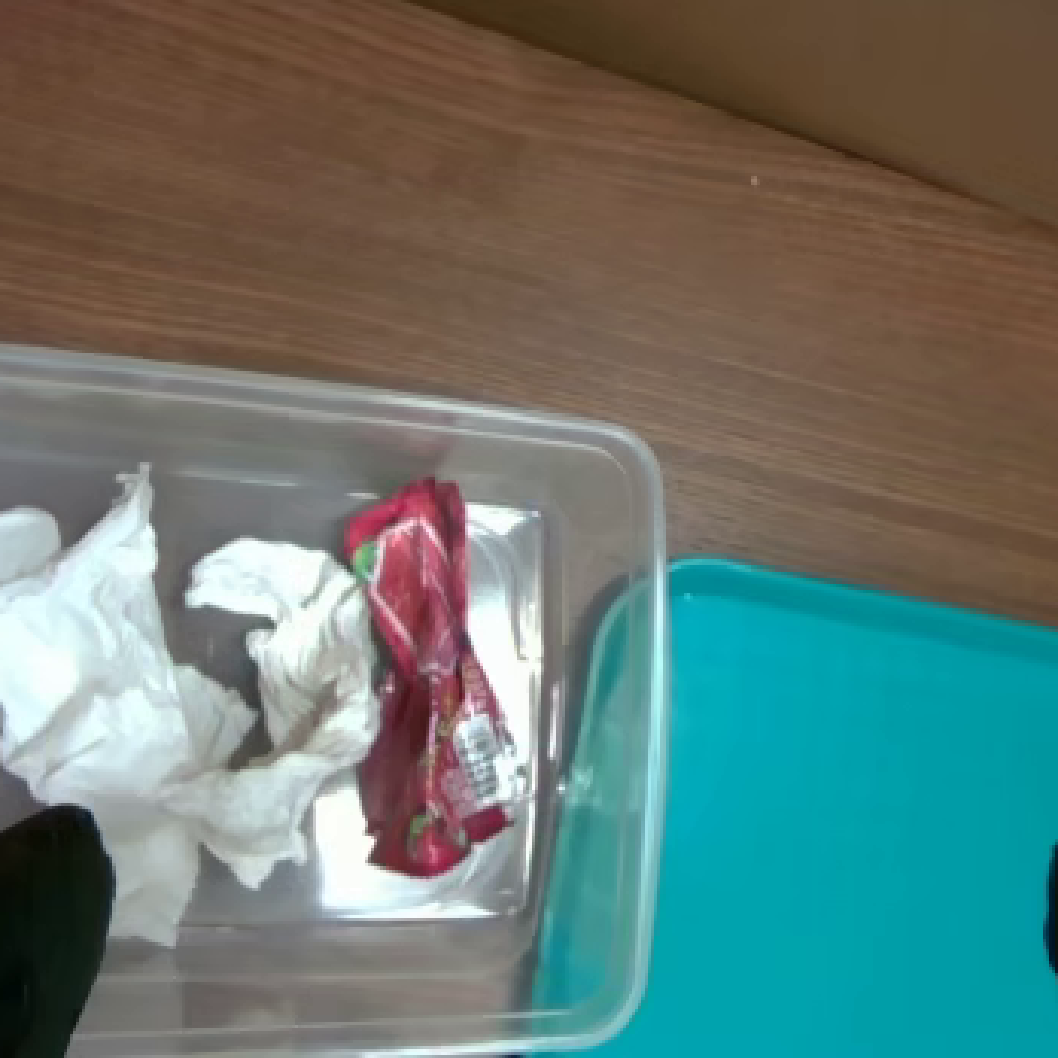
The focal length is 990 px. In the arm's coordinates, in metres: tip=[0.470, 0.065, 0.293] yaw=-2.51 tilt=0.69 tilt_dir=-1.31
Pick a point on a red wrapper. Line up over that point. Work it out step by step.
Red wrapper: pixel (436, 773)
Going straight down, the gripper lands at: (368, 735)
Error right in the image ≈ 0.024 m
Error up in the image ≈ -0.014 m
Image right, in the arm's axes = (cos(yaw), sin(yaw)) = (cos(-2.51), sin(-2.51)) = (-0.807, -0.590)
Image up, in the arm's axes = (-sin(yaw), cos(yaw)) = (0.590, -0.807)
Move = error right · image right + error up · image up = 0.024 · (-0.807, -0.590) + (-0.014) · (0.590, -0.807) = (-0.028, -0.003) m
New position = tip + move = (0.470, 0.065) + (-0.028, -0.003) = (0.442, 0.062) m
Distance to move = √((-0.028)² + (-0.003)²) = 0.028 m
Lined up before the move (within 0.02 m)? 0.028 ≥ 0.02, so no
